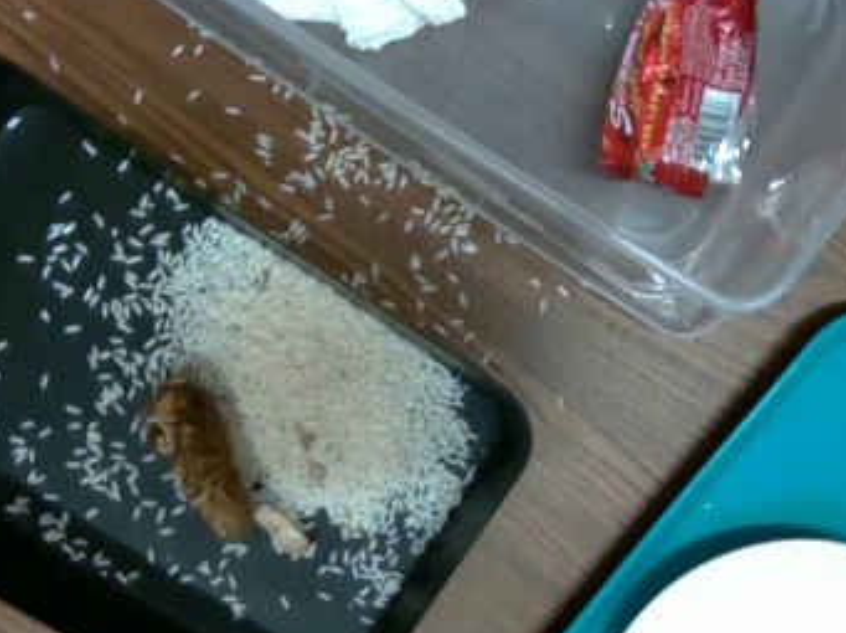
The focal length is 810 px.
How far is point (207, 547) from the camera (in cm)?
36.4
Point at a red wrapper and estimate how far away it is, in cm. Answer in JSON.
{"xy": [683, 85], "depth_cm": 32.1}
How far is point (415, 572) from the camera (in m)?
0.371
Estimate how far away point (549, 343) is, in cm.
36.2
